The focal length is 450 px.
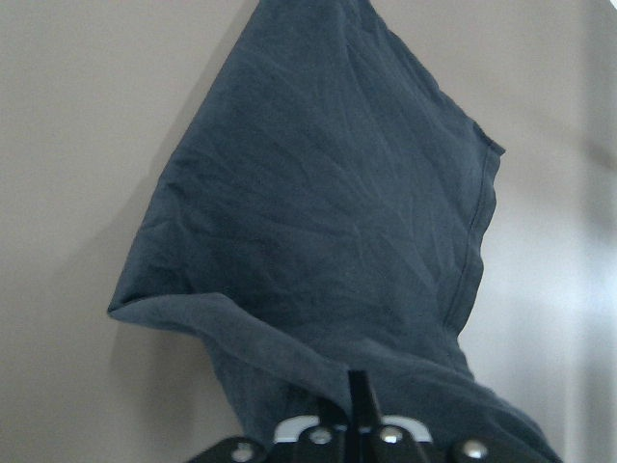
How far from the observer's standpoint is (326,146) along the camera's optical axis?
0.405 metres

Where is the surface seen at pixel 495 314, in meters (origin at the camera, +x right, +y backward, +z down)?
(0.197, -0.476, 0.086)

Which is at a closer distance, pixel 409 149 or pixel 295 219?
pixel 295 219

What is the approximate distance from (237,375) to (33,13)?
22.5 centimetres

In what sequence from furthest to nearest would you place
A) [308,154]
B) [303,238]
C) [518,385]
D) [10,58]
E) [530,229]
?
1. [530,229]
2. [518,385]
3. [308,154]
4. [303,238]
5. [10,58]

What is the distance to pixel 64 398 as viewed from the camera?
0.220m

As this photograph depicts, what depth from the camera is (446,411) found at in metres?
0.200

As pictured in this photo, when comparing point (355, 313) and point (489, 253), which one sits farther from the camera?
point (489, 253)

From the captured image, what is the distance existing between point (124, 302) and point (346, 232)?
17.9 centimetres

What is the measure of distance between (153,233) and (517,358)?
0.411 m

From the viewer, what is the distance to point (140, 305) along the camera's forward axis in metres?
0.218

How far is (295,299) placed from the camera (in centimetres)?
32.4

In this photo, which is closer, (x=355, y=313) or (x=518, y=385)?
(x=355, y=313)

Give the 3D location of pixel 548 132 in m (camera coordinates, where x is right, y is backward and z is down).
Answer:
(0.323, -0.605, -0.137)

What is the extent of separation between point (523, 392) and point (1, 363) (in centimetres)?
47.7

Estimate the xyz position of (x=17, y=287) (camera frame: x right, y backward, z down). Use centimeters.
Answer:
(-14.1, -21.6, 2.6)

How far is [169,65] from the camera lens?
284mm

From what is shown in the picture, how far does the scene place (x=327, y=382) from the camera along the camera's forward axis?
0.152 m

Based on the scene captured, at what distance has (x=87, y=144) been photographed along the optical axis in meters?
0.247

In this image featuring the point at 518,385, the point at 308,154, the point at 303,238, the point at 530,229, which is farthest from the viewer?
the point at 530,229

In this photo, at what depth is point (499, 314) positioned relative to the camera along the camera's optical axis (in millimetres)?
480

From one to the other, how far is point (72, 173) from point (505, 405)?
260 millimetres

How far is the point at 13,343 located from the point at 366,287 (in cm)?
23.6
